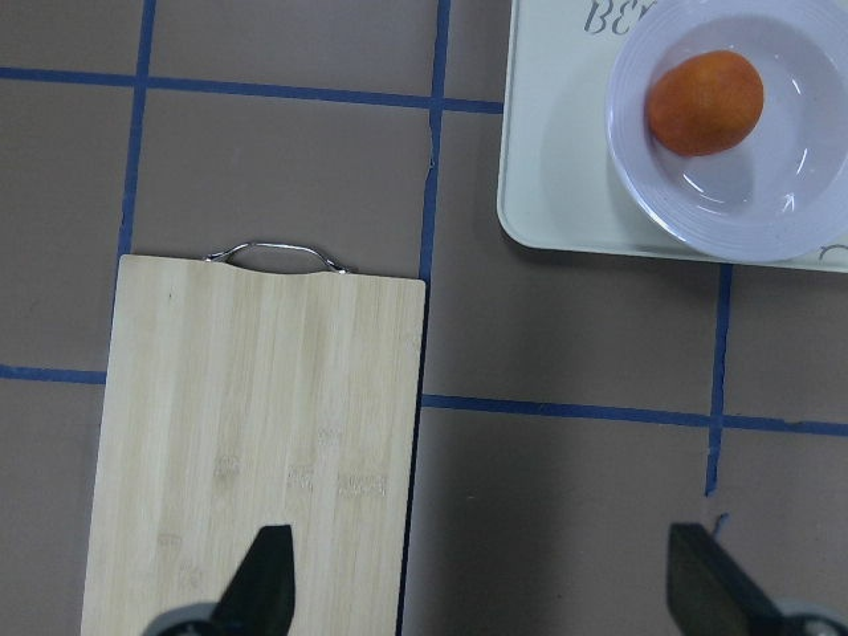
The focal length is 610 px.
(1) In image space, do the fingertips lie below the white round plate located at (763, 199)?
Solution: Yes.
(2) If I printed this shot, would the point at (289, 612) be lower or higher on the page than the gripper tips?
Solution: Lower.
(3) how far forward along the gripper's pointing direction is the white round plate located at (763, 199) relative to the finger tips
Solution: 34.5cm.
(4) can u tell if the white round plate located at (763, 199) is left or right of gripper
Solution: Right.
